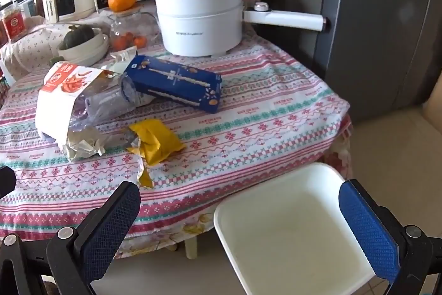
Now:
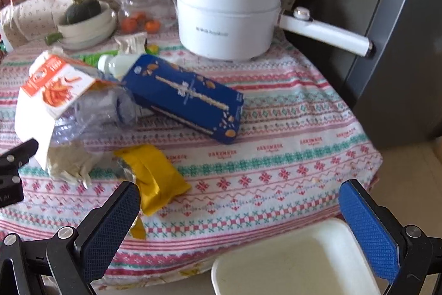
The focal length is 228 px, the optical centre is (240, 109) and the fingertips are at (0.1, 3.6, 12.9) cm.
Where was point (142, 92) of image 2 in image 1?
[139, 80]
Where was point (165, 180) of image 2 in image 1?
[164, 139]
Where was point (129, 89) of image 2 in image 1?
[129, 76]
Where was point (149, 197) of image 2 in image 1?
[152, 152]
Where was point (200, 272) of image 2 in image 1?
[206, 230]
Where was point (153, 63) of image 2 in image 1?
[145, 60]
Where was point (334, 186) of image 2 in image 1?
[307, 128]
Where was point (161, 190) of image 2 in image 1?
[161, 146]
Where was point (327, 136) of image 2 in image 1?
[297, 96]
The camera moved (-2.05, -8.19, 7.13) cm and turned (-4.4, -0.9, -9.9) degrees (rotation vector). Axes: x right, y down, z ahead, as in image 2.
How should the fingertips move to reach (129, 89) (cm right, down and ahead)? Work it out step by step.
Match in image 1: (129, 76)
Lens distortion: too large to triangulate
Depth: about 27.4 cm
Right of the camera: about -14.6 cm
Down from the camera: about -2.7 cm
Offset = (right, down, depth) - fingertips = (-14.6, -2.7, 27.4) - (0.1, 3.6, 12.9) = (-14.7, -6.3, 14.5) cm
Would the fingertips close on that exact spot? no
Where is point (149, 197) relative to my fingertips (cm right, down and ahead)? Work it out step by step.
Match in image 1: (152, 152)
Lens distortion: too large to triangulate
Depth: about 22.5 cm
Right of the camera: about -10.1 cm
Down from the camera: about 9.7 cm
Offset = (right, down, depth) - fingertips = (-10.1, 9.7, 22.5) - (0.1, 3.6, 12.9) = (-10.2, 6.1, 9.6) cm
Would the fingertips close on that exact spot? no
